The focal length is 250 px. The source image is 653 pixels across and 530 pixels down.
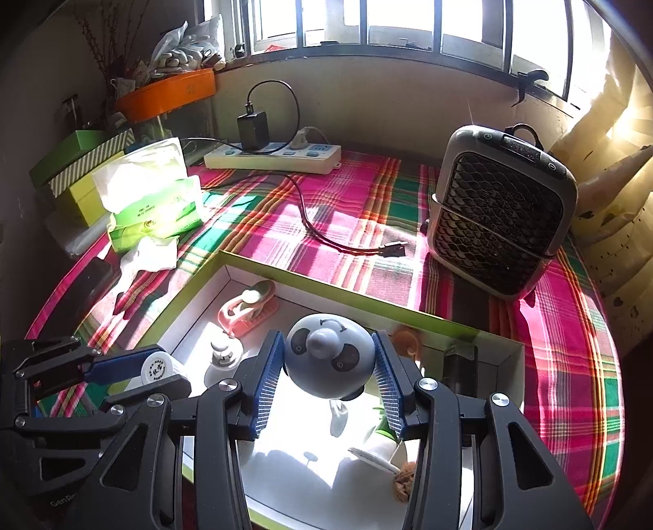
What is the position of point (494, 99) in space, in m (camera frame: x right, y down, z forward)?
(0.310, -0.319, 0.295)

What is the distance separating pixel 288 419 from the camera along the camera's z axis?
13.7cm

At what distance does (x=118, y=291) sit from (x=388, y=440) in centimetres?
29.6

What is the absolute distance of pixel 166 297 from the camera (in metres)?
0.208

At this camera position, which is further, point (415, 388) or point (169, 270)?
point (169, 270)

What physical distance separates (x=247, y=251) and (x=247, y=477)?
201mm

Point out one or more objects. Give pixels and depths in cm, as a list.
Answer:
- white bottle (156, 368): 11.5 cm
- white power strip (273, 157): 37.1 cm
- tray (326, 292): 17.3 cm
- grey round panda-faced toy (328, 360): 10.4 cm

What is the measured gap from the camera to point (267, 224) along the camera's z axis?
27.5cm

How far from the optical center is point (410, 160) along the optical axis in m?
0.453

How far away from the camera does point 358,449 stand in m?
0.100

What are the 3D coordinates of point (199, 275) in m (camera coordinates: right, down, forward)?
(-0.098, 0.002, 0.180)

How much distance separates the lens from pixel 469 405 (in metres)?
0.067

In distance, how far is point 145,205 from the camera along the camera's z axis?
0.261 m

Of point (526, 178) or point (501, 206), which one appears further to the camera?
point (501, 206)

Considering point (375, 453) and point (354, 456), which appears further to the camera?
point (354, 456)

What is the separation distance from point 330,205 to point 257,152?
0.632ft

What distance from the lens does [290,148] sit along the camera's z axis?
39.1 cm

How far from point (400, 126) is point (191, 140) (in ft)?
1.617
